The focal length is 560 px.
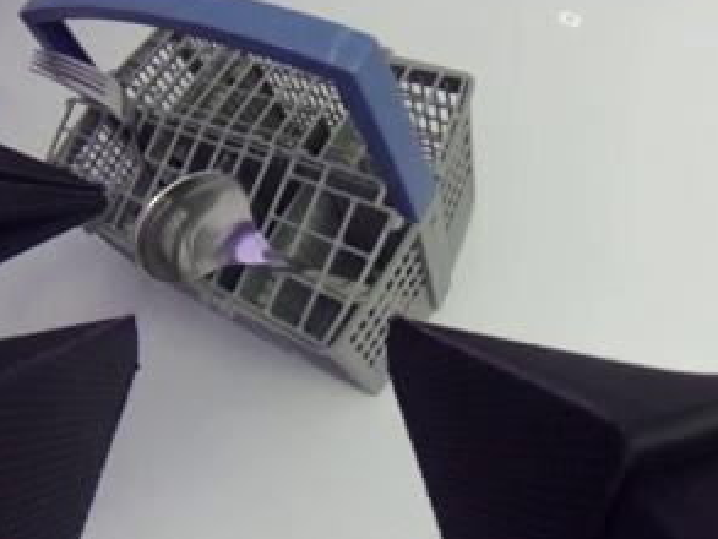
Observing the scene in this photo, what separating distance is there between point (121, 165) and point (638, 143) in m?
0.338

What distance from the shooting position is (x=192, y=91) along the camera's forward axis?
0.295 m

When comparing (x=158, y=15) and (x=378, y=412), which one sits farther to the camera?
(x=378, y=412)

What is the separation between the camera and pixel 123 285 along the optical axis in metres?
0.398

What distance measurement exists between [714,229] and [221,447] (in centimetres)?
34.5

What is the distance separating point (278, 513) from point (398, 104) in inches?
9.72

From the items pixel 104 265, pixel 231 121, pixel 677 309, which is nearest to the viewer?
pixel 231 121

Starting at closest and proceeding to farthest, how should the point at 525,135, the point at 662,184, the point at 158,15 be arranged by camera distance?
the point at 158,15 < the point at 662,184 < the point at 525,135

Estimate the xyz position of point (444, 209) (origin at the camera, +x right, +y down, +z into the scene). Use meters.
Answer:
(0.040, -0.027, 0.259)

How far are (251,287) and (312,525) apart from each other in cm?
15.9

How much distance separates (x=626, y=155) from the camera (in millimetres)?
348

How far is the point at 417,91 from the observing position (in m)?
0.266

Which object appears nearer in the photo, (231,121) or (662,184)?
(231,121)

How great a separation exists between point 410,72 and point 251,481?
25.1 cm

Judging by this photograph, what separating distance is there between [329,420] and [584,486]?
0.917 ft

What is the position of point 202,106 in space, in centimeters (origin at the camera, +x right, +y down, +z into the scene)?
(-8.5, -8.9, 28.8)

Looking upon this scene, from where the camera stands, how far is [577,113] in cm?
36.9

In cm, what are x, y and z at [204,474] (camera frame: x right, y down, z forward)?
(-9.2, 13.2, 32.7)

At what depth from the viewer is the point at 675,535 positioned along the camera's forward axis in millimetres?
44

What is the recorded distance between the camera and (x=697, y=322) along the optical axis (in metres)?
0.296

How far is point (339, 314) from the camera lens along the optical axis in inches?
8.84

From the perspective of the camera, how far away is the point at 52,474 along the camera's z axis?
0.214 feet

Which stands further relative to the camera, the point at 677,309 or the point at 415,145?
the point at 677,309
